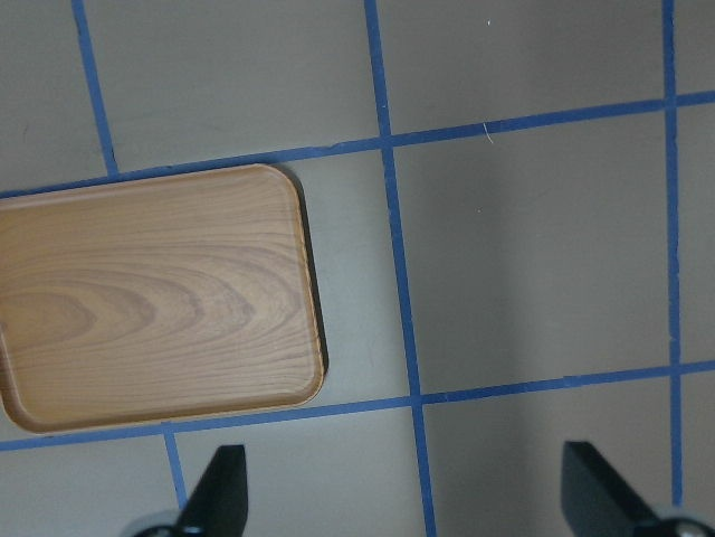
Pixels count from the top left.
gap fingertips the tray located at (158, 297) ... 373 mm
